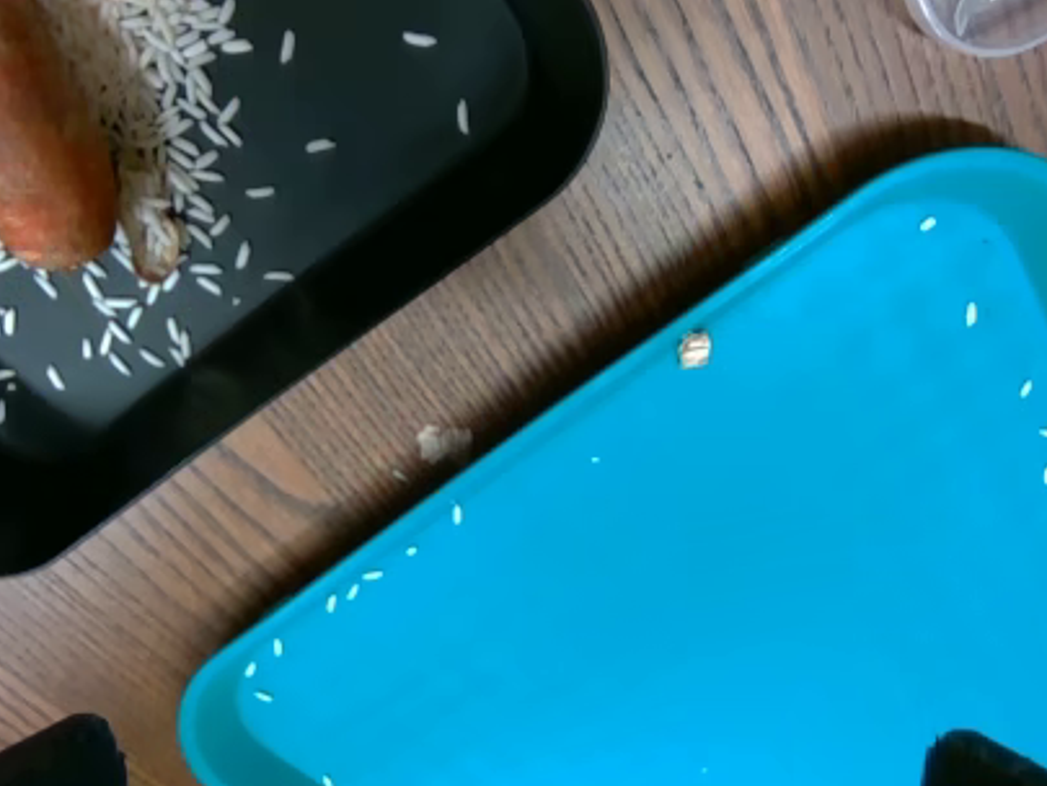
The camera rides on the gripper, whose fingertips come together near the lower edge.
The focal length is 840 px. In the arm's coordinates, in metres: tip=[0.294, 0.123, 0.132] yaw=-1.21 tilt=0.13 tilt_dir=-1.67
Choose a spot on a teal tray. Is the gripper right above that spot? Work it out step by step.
Teal tray: pixel (582, 717)
Spot straight below the gripper: (457, 327)
Gap right in the image ≈ 0.039 m
Gap up in the image ≈ -0.141 m
Image right, in the arm's axes = (cos(yaw), sin(yaw)) = (cos(-1.21), sin(-1.21)) = (0.353, -0.936)
Image up, in the arm's axes = (-sin(yaw), cos(yaw)) = (0.936, 0.353)
Move = gap right · image right + gap up · image up = 0.039 · (0.353, -0.936) + (-0.141) · (0.936, 0.353) = (-0.118, -0.086) m
New position = tip + move = (0.294, 0.123) + (-0.118, -0.086) = (0.176, 0.037) m
Distance to move = √((-0.118)² + (-0.086)²) = 0.146 m
Lined up (within 0.02 m)? 0.146 ≥ 0.02, so no
